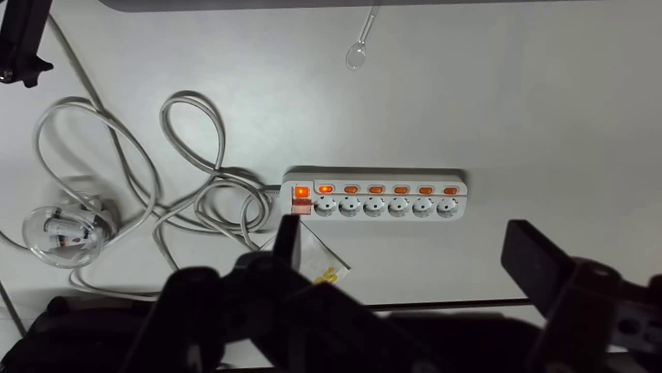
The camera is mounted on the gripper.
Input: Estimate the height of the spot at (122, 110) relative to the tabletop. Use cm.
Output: 0.0 cm.
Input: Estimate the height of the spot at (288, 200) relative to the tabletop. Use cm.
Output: 3.6 cm.
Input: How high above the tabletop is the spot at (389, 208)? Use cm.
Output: 3.2 cm.
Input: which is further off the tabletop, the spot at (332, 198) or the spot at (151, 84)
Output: The spot at (332, 198).
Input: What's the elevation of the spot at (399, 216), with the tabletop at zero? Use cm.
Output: 3.7 cm.
